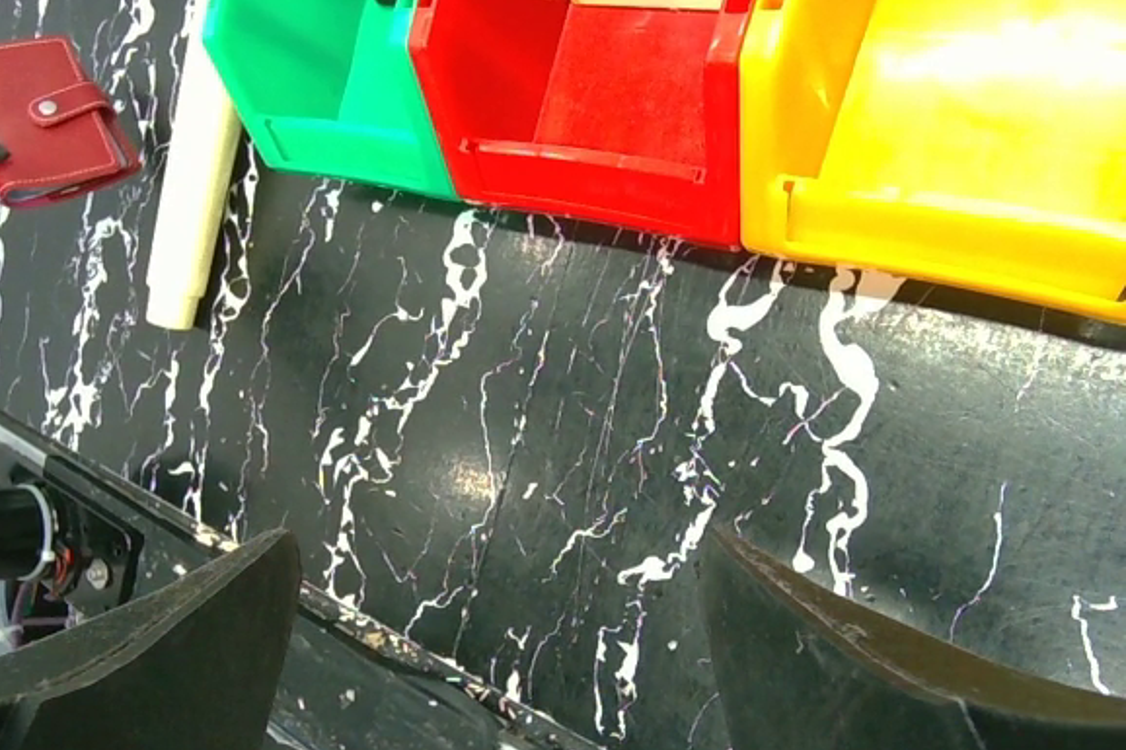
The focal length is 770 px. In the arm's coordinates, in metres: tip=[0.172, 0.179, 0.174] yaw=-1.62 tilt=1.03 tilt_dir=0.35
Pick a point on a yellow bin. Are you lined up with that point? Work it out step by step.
Yellow bin: at (934, 117)
Where the gripper would land if lowered straight down: (731, 518)
Gap right in the image ≈ 0.070 m
Gap up in the image ≈ 0.132 m
Image right, in the arm's axes = (cos(yaw), sin(yaw)) = (cos(-1.62), sin(-1.62)) = (-0.049, -0.999)
Image up, in the arm's axes = (-sin(yaw), cos(yaw)) = (0.999, -0.049)
Move = gap right × image right + gap up × image up = 0.070 × (-0.049, -0.999) + 0.132 × (0.999, -0.049) = (0.128, -0.076) m
New position = tip + move = (0.172, 0.179) + (0.128, -0.076) = (0.300, 0.103) m
Distance to move = √(0.128² + (-0.076)²) = 0.149 m
Lined up (within 0.02 m)? 0.149 ≥ 0.02, so no
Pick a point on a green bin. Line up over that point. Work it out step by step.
Green bin: at (310, 55)
Where the gripper would land if lowered straight down: (731, 518)
Gap right in the image ≈ -0.188 m
Gap up in the image ≈ 0.215 m
Image right, in the arm's axes = (cos(yaw), sin(yaw)) = (cos(-1.62), sin(-1.62)) = (-0.049, -0.999)
Image up, in the arm's axes = (-sin(yaw), cos(yaw)) = (0.999, -0.049)
Move = gap right × image right + gap up × image up = -0.188 × (-0.049, -0.999) + 0.215 × (0.999, -0.049) = (0.224, 0.177) m
New position = tip + move = (0.172, 0.179) + (0.224, 0.177) = (0.396, 0.356) m
Distance to move = √(0.224² + 0.177²) = 0.285 m
Lined up already (within 0.02 m)? 0.285 ≥ 0.02, so no
